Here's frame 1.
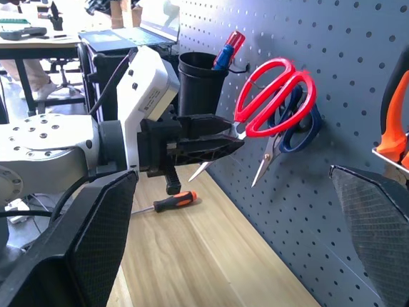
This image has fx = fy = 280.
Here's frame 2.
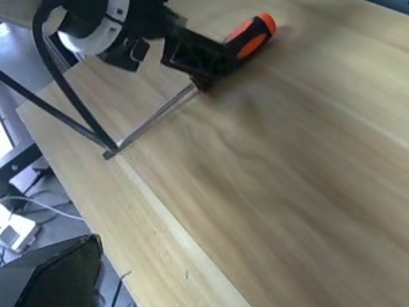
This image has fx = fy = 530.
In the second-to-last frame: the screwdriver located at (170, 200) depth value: 535 millimetres
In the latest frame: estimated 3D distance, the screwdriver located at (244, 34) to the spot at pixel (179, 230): 187 millimetres
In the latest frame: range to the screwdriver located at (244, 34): 449 millimetres
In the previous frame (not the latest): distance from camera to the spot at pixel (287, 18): 358 millimetres
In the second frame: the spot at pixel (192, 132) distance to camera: 415 millimetres
